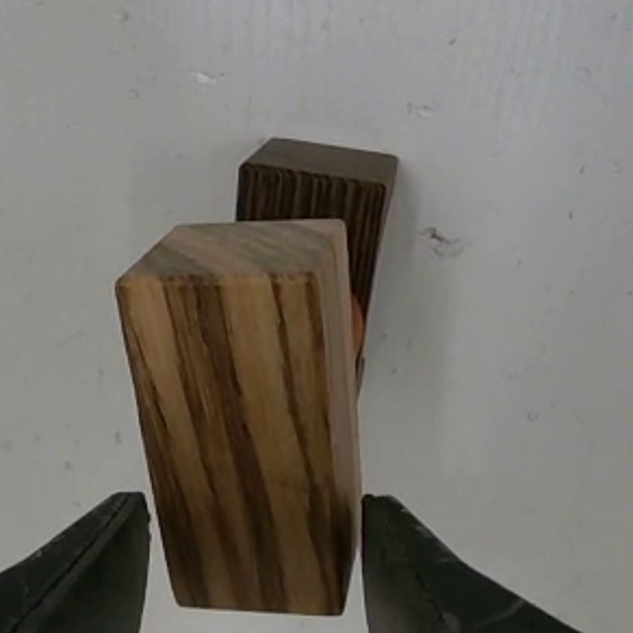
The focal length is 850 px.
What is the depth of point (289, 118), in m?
0.189
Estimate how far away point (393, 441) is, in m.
0.222
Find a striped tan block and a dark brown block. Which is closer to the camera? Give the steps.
Striped tan block: pixel (246, 428), depth ≈ 12.8 cm
Dark brown block: pixel (319, 202), depth ≈ 16.7 cm
Depths: 12.8 < 16.7
Closer to the camera: striped tan block
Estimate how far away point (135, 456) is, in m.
0.241
